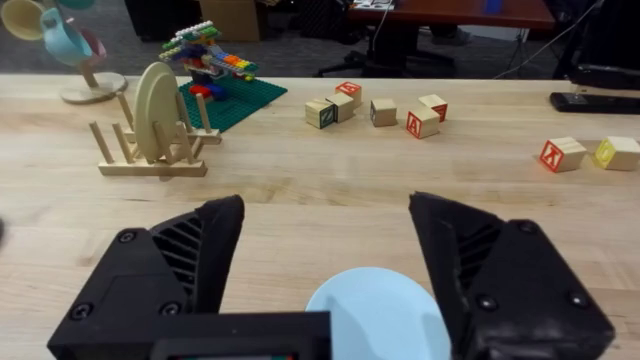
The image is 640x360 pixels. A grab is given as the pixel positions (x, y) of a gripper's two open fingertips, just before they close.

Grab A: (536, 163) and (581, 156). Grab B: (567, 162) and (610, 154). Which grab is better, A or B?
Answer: A

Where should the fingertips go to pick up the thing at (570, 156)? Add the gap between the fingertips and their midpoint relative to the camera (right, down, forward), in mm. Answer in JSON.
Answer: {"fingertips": [[525, 147], [585, 178]], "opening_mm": 75, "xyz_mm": [276, -15, 440]}

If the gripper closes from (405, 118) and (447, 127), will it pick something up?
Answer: Yes

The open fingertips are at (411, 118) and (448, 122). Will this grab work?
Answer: Yes

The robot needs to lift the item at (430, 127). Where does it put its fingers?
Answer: [[399, 111], [451, 127]]

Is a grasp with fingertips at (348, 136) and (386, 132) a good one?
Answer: No

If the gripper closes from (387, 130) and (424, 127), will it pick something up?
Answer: No

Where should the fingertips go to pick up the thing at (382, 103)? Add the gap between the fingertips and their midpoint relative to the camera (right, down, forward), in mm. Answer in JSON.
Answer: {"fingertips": [[364, 119], [400, 116]], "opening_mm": 52, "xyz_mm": [83, -81, 522]}

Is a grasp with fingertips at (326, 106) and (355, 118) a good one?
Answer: Yes

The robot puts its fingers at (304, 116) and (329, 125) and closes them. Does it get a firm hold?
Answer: Yes

